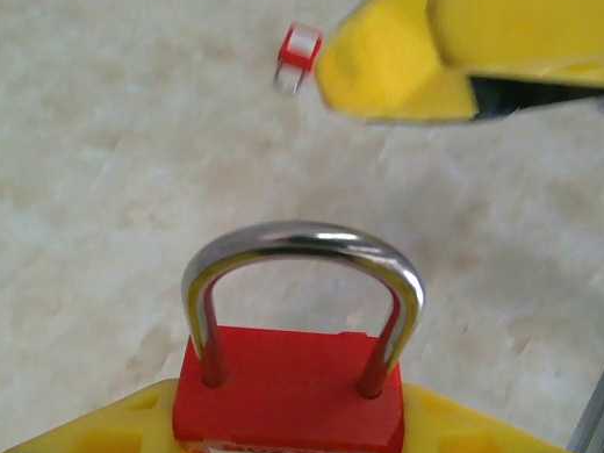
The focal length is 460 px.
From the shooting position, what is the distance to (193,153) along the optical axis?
1.368ft

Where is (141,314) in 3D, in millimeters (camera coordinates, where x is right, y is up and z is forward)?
(-120, -65, 334)

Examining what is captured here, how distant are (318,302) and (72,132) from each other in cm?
26.2

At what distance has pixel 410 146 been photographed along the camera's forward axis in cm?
48.5

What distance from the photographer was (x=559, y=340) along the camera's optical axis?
15.99 inches

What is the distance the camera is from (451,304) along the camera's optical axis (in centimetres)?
39.9

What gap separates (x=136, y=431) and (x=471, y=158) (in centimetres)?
48.5

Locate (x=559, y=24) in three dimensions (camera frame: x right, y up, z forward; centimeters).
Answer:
(4.6, 3.6, 8.5)

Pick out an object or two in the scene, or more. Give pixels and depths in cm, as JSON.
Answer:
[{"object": "red padlock", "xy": [289, 409], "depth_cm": 7.4}]

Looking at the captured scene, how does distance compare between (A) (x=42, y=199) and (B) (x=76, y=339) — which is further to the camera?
(A) (x=42, y=199)

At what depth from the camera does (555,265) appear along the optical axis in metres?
0.45

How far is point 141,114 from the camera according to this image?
0.43 m

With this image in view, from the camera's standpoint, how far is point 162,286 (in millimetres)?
348

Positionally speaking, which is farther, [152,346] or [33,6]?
[33,6]

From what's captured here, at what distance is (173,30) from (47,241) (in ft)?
0.89

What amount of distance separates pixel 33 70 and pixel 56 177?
0.415 ft

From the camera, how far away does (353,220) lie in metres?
0.42
